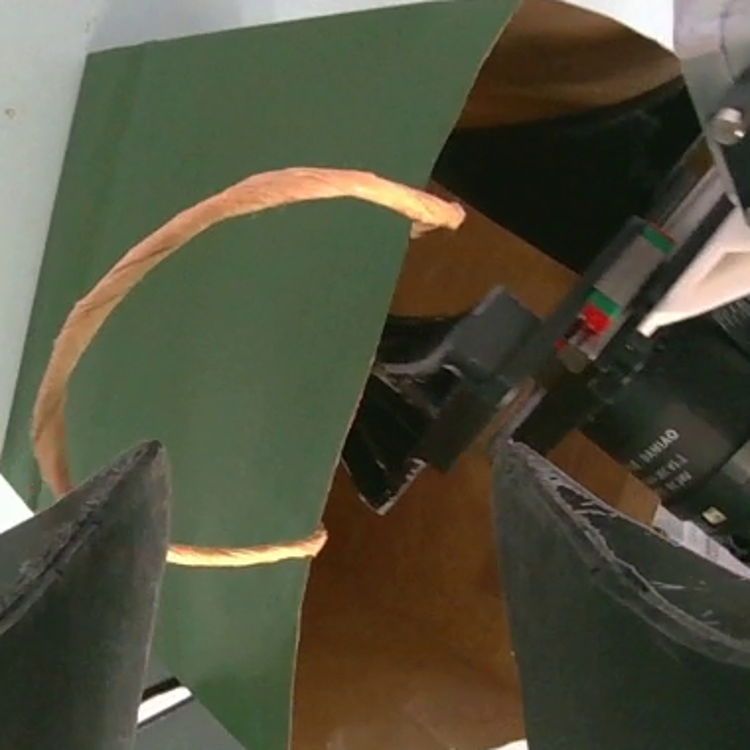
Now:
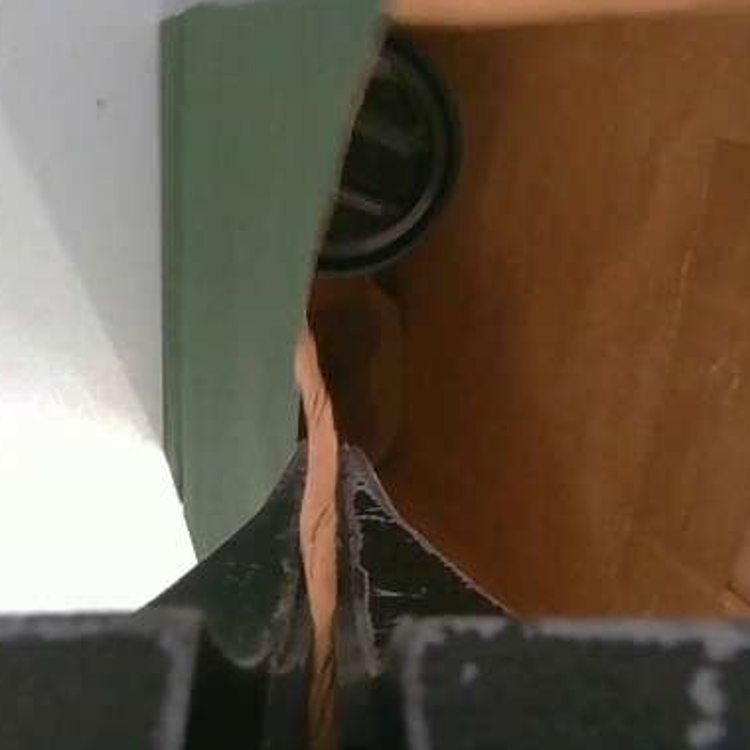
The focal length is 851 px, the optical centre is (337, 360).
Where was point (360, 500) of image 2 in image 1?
on the gripper
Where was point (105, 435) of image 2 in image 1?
out of view
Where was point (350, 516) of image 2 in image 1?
on the gripper
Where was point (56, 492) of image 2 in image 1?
out of view
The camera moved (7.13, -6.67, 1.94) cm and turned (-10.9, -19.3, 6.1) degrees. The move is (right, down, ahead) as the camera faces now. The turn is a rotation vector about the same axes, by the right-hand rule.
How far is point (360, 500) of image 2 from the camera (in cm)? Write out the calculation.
Match in image 1: it moves with the camera, so can't triangulate
Depth by eye ~ 11.7 cm
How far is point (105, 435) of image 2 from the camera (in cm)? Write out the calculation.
Match in image 1: out of view, so can't triangulate
Depth by eye ~ 42.3 cm
